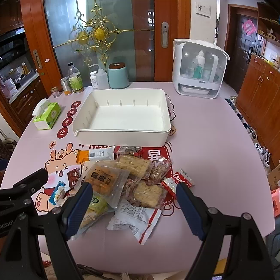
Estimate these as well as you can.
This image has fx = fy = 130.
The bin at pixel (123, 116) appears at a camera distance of 53.6 centimeters.
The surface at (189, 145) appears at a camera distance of 43.6 centimeters.
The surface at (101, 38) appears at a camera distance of 54.2 centimeters.
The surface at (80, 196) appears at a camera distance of 8.5 centimeters.
